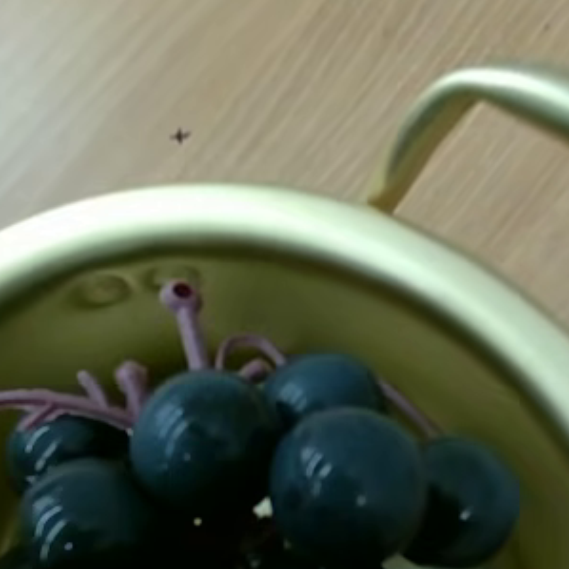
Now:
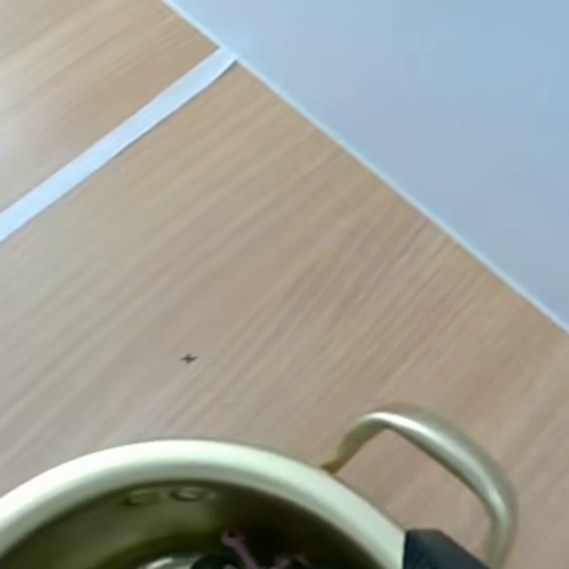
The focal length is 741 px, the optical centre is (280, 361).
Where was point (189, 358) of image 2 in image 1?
[181, 135]
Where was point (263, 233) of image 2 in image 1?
out of view
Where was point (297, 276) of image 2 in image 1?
[318, 7]
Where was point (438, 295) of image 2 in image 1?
[520, 4]
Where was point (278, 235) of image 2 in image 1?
out of view
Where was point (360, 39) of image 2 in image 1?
out of view
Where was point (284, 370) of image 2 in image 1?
[312, 133]
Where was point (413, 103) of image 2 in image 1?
out of view
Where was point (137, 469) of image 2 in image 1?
[80, 236]
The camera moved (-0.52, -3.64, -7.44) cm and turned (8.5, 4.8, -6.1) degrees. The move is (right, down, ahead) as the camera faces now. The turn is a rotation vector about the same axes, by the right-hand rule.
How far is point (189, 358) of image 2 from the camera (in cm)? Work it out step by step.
Same point in image 1: (181, 135)
Lens distortion: small
Corrected for the turn = (181, 135) rotated by (-8.5, -4.8, 6.1) degrees = (140, 236)
Parallax in y = 236 - 358 = -122 px
Pixels from centre = 236 - 361 = -125 px
Depth = (focal length * move down - pixels from centre * move ahead) / parallax = (741 * (-3.64) - (-125) * (-7.44)) / (-122) = (-2697.24 - 930) / (-122) = -3627.24 / (-122) = 29.7 cm
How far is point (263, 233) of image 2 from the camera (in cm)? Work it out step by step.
Same point in image 1: out of view, so can't triangulate
Estimated depth: about 31.7 cm
